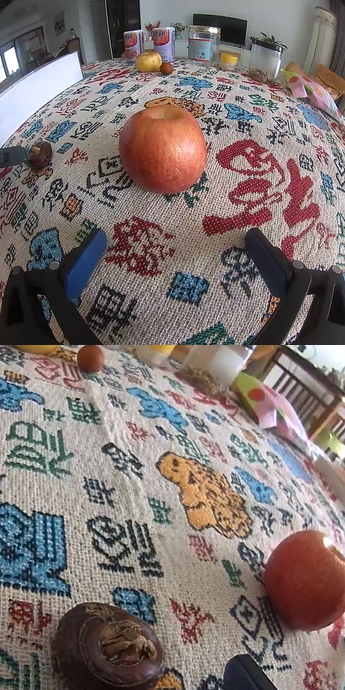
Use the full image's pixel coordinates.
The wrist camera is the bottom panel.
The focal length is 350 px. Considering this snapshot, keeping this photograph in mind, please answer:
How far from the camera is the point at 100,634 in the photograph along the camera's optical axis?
0.12 metres

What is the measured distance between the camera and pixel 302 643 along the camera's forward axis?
229mm

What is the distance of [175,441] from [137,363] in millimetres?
209

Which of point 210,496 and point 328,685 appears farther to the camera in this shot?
point 210,496

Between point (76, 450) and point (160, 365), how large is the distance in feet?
1.12

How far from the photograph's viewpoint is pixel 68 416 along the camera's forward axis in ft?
0.83

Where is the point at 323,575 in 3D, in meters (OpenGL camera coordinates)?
(0.097, -0.033, -0.207)

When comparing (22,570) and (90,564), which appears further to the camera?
(90,564)

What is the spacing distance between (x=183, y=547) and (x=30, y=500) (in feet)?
0.32

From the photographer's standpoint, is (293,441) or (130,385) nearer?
(130,385)

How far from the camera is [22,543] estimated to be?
0.15m

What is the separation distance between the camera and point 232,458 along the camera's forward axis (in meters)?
0.39

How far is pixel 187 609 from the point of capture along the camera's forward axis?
184 mm

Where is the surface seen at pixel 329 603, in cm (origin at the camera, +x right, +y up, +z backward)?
(10.4, -5.1, -20.6)

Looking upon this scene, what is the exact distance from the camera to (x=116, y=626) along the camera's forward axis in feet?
0.41

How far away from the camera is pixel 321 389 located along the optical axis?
2170 mm

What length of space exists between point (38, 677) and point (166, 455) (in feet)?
0.71
